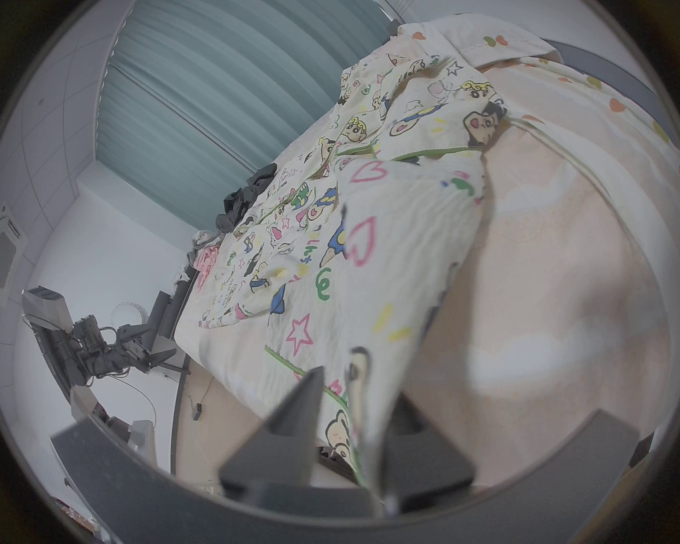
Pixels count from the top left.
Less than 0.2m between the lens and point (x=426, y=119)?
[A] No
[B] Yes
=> B
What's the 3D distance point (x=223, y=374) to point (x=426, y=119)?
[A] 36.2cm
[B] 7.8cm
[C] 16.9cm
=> A
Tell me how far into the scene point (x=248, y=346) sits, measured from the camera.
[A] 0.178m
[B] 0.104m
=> A
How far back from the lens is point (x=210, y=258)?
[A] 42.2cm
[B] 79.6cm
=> B
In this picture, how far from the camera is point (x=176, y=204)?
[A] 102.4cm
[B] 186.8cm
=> B
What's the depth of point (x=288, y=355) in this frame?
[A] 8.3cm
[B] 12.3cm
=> B
